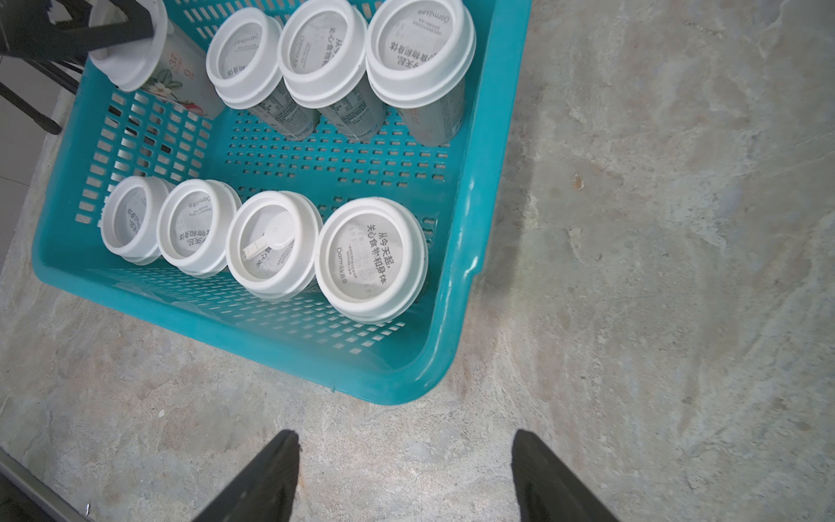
the teal basket @ (128, 135) up/down from approach axis (gripper frame) = up by 0.074 metres
the teal basket @ (128, 135) lateral displacement from the gripper axis = left by 0.268 metres
the yogurt cup @ (323, 35) offset left or right of the gripper = left by 0.063 metres
the yogurt cup @ (323, 35) observed depth = 0.217 metres
approach-axis distance from the gripper tips to the teal basket @ (128, 135) = 0.242 metres
the yogurt cup @ (323, 35) up/down offset (gripper frame) = up by 0.139 metres
